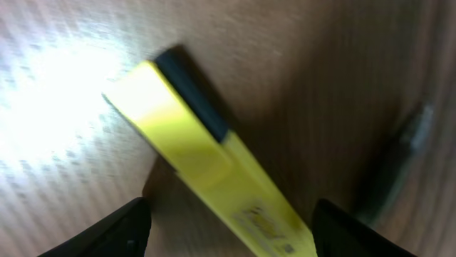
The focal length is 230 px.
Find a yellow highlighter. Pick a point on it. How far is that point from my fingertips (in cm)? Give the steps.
Where the fingertips would meet: pixel (227, 210), depth ≈ 9.5 cm
Yellow highlighter: pixel (155, 96), depth ≈ 6.4 cm
Forward = object depth - fingertip depth = 6.4 - 9.5 = -3.1 cm
Right of the fingertips ≈ -2.0 cm
Down from the fingertips ≈ -4.3 cm
Distance = √(forward² + right² + down²) = √((-3.1)² + (-2.0)² + (-4.3)²) = 5.7 cm
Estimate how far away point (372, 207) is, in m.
0.104
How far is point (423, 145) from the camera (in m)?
0.102
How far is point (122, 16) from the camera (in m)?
0.070
